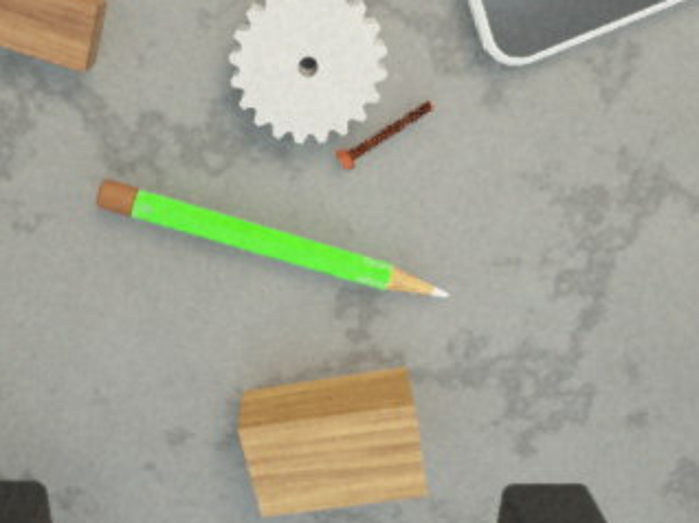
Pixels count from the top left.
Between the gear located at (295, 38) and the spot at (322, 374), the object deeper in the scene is the spot at (322, 374).
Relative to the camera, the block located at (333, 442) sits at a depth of 24 centimetres.
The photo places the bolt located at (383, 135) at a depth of 21 centimetres.
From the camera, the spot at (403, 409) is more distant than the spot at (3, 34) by 5 centimetres.
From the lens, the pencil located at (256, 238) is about 22 centimetres away.
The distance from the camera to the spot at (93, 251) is 23 centimetres.
